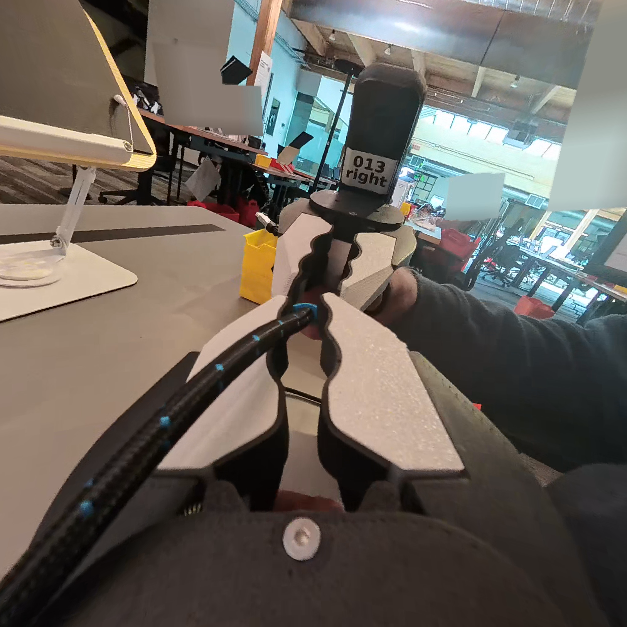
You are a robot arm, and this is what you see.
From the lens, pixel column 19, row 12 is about 33.1 cm away.
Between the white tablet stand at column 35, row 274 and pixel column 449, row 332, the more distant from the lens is the white tablet stand at column 35, row 274.
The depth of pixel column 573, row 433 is 30.6 cm.
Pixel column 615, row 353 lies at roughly 30.3 cm from the camera.
